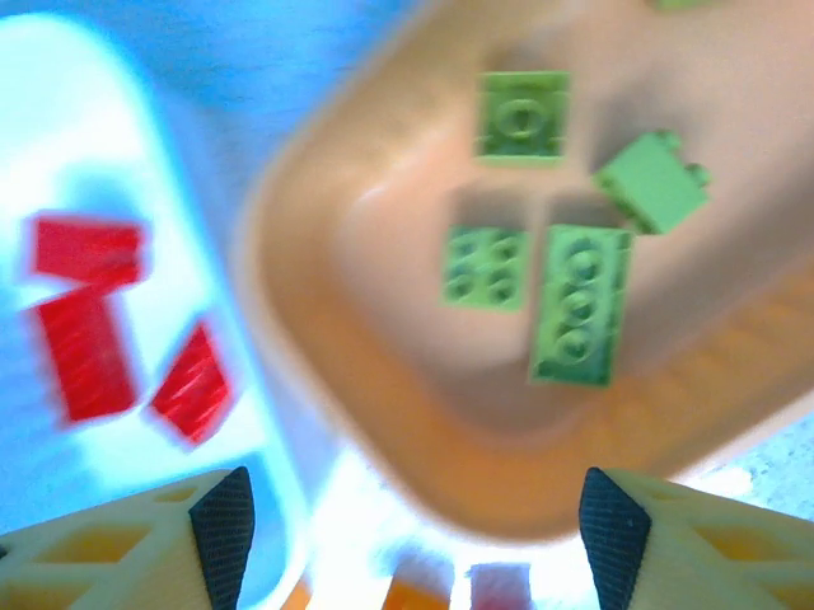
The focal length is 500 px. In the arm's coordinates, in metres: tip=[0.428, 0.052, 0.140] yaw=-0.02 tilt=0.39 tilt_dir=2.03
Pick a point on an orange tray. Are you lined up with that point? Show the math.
Orange tray: at (383, 421)
Spot straight below the gripper: (470, 352)
Offset right in the image ≈ -0.030 m
Offset up in the image ≈ -0.018 m
Image right, in the arm's axes = (cos(yaw), sin(yaw)) = (cos(-0.02), sin(-0.02)) = (1.000, -0.020)
Image up, in the arm's axes = (-sin(yaw), cos(yaw)) = (0.020, 1.000)
Move = offset right × image right + offset up × image up = -0.030 × (1.000, -0.020) + (-0.018) × (0.020, 1.000) = (-0.030, -0.017) m
Target = tip + move = (0.428, 0.052) + (-0.030, -0.017) = (0.398, 0.035) m
Distance to move = √((-0.030)² + (-0.017)²) = 0.034 m
Lined up (within 0.02 m)? 0.034 ≥ 0.02, so no
